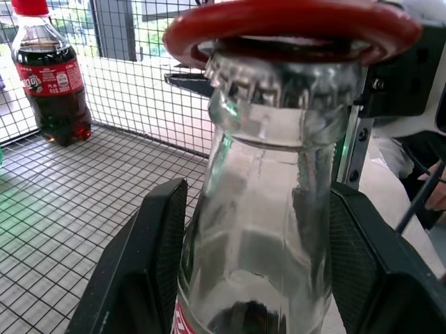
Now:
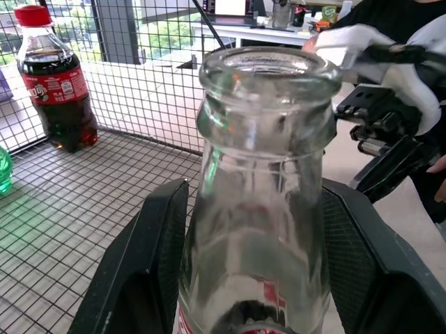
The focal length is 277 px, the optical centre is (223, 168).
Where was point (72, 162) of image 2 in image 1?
[64, 156]
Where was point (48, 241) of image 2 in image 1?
[36, 235]
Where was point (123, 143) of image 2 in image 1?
[117, 139]
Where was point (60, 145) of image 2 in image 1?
[52, 138]
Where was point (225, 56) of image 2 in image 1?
moved
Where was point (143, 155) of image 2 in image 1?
[137, 152]
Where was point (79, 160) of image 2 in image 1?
[71, 154]
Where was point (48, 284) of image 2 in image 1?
[35, 278]
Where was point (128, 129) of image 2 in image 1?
[123, 125]
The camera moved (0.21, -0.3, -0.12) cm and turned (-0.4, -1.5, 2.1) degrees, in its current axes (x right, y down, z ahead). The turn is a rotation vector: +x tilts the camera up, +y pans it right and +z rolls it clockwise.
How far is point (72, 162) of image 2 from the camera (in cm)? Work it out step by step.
Match in image 1: (64, 156)
Lens distortion: small
With the camera's turn undone = (64, 156) rotated by (0.4, 1.5, -2.1) degrees = (73, 160)
Disparity in y = 160 - 162 = -2 px, too small to triangulate
Estimated depth ≈ 33.6 cm
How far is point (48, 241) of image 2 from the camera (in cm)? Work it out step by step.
Match in image 1: (36, 235)
Lens distortion: small
With the camera's turn undone = (36, 235) rotated by (0.4, 1.5, -2.1) degrees = (49, 238)
Disparity in y = 238 - 241 = -3 px, too small to triangulate
Estimated depth ≈ 23.7 cm
